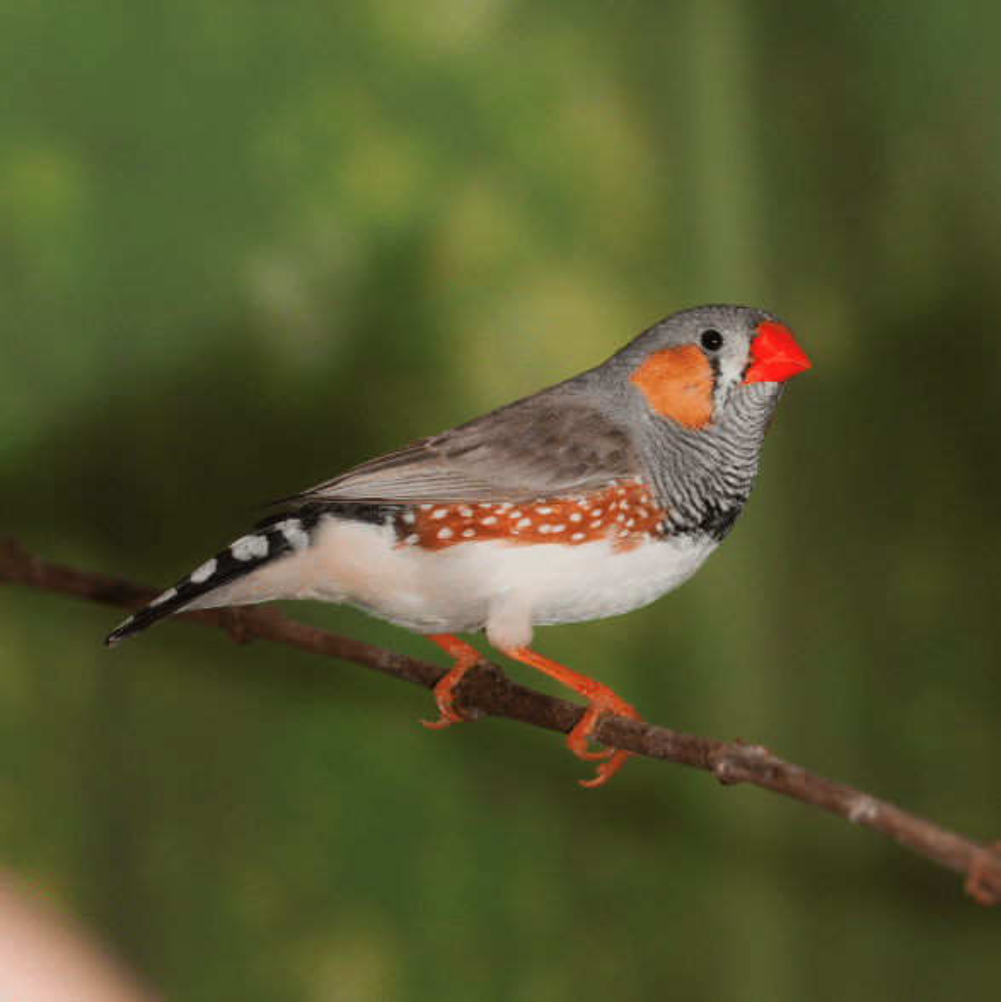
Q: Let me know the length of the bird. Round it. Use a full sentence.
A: The true length of the bird, not its pixel size, is 11 cm.
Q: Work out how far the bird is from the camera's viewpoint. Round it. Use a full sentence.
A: The distance between the lens and the bird is 24 cm.
